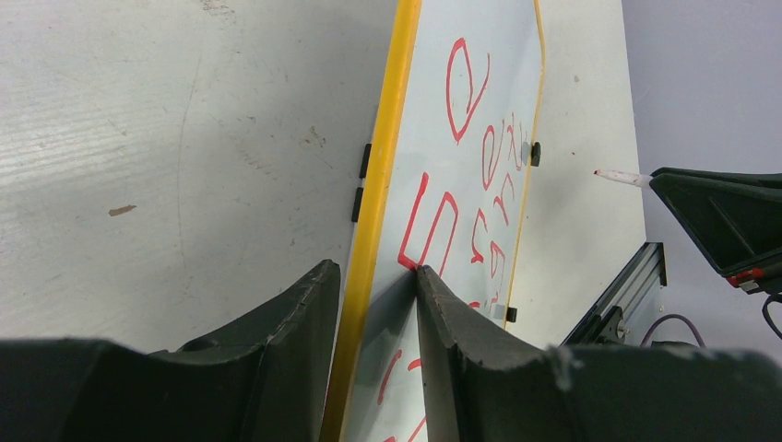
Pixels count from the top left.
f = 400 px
Q1. Is the whiteboard at (452, 216) beyond where the jaws end up after a 3 inches advance along their pointing direction?
a. Yes
b. No
A1. b.

Q2. left or right of the gripper, the white marker?
a. left
b. right
A2. b.

Q3. How far does the TCP still need to travel forward to reach the level of the white marker?
a. 6 inches
b. 2 inches
c. 3 inches
A3. a.

